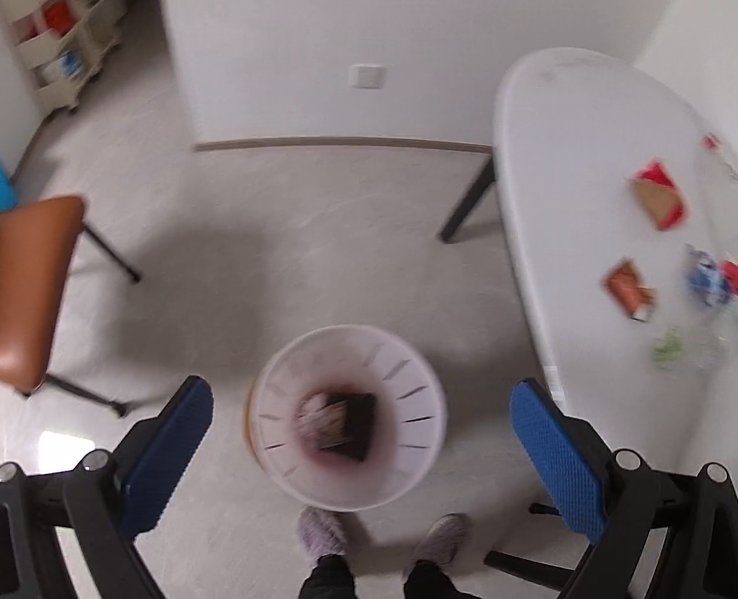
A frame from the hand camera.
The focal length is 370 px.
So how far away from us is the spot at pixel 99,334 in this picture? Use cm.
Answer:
93.7 centimetres
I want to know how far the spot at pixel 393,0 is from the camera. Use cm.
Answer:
78.9 centimetres
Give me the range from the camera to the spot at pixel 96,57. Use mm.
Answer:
1303 millimetres
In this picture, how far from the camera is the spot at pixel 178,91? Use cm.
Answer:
137.4 centimetres
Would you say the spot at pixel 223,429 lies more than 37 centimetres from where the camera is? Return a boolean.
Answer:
True
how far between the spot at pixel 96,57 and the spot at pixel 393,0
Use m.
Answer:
1.749 metres
